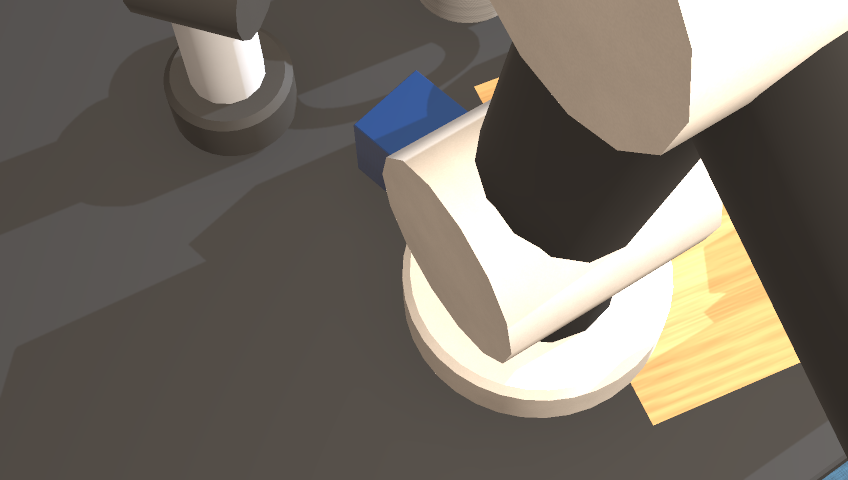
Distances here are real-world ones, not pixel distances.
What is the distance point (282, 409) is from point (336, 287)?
7.3cm

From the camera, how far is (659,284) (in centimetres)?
65.4

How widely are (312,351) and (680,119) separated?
40.1cm

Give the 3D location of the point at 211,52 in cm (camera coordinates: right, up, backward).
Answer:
(-10.9, 9.6, -66.0)

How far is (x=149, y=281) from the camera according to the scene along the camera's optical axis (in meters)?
0.696

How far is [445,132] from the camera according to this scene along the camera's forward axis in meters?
0.566

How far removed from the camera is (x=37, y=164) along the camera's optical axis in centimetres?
72.9

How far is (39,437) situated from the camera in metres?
0.658

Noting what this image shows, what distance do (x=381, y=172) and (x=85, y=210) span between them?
16.7 cm

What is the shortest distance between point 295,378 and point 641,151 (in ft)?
1.219

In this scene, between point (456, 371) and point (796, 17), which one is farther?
point (456, 371)

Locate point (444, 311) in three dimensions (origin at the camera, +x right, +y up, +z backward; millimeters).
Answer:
(10, -36, -649)

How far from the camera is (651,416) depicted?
660 mm

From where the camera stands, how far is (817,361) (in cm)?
38.9

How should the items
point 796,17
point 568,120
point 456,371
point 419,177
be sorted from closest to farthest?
point 796,17, point 568,120, point 419,177, point 456,371

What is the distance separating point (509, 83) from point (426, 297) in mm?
216

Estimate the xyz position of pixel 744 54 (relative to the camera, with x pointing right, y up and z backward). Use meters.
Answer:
(0.074, 0.043, -0.296)

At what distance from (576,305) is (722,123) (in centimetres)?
22.6

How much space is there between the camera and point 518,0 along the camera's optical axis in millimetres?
355

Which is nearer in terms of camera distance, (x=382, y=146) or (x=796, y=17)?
(x=796, y=17)

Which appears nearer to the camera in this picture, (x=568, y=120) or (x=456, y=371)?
(x=568, y=120)

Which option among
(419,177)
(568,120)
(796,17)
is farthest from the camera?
(419,177)

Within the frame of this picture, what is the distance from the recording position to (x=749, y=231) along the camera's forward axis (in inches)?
14.61
